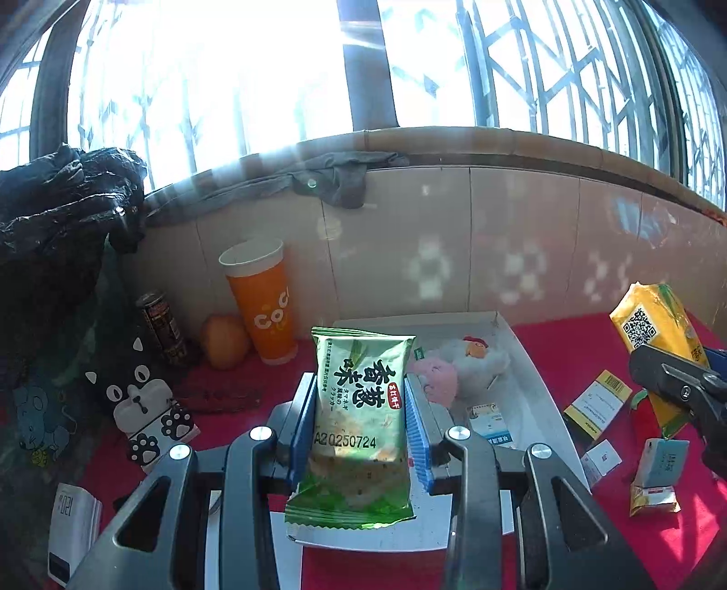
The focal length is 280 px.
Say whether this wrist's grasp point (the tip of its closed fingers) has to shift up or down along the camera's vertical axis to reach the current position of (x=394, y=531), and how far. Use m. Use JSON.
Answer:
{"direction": "down", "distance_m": 0.157}

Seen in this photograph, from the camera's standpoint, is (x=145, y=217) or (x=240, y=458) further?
(x=145, y=217)

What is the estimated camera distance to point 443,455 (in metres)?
0.07

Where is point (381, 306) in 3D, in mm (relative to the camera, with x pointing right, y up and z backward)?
(32, 2, -414)

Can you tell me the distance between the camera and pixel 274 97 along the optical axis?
427 millimetres

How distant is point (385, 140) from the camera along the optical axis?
0.33 meters

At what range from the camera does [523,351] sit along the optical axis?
306 millimetres

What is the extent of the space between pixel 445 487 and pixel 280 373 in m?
0.34

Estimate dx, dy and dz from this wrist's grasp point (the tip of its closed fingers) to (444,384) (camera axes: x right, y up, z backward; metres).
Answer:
(0.082, -0.040, -0.128)

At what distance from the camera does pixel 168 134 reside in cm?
43.9

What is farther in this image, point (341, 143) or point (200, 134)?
point (200, 134)

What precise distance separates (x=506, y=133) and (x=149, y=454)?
0.63 meters

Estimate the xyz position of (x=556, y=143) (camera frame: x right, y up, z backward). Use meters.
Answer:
(0.314, 0.264, -0.306)

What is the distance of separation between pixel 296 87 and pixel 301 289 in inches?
16.37

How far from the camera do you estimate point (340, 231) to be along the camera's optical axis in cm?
36.3

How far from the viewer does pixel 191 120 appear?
430 mm

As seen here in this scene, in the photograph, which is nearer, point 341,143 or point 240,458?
point 240,458

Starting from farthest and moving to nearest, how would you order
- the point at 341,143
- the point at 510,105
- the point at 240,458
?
the point at 510,105
the point at 341,143
the point at 240,458

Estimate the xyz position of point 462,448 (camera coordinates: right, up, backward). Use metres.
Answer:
(0.030, -0.042, -0.071)

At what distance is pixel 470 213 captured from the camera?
0.34 metres

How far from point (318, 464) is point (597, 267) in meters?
0.54

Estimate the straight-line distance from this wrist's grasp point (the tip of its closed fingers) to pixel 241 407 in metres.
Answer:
0.26

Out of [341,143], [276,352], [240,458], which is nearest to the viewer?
[240,458]

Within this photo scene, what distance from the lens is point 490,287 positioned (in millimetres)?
394

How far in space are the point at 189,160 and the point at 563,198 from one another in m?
0.71

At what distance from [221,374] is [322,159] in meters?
0.34

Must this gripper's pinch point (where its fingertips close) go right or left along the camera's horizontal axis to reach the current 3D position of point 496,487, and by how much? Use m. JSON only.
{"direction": "right", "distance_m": 0.035}
